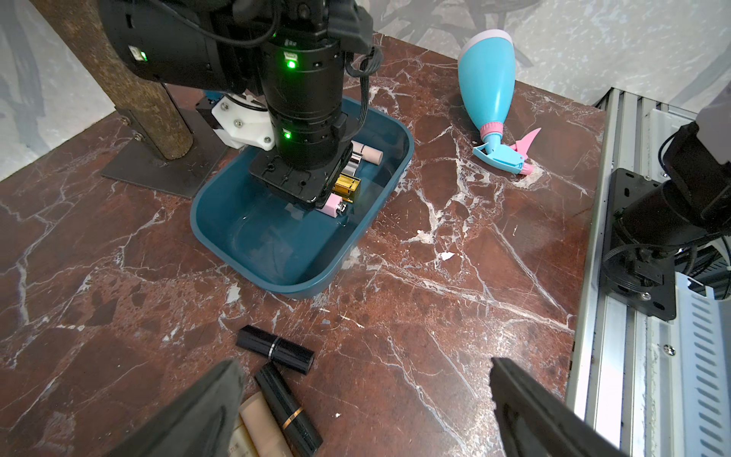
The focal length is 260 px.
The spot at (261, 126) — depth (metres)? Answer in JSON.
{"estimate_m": 0.240}
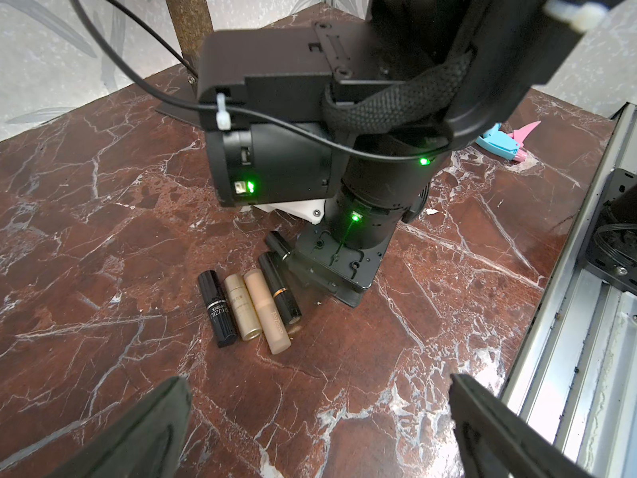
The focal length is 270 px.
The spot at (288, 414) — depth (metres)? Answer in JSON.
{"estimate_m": 0.239}
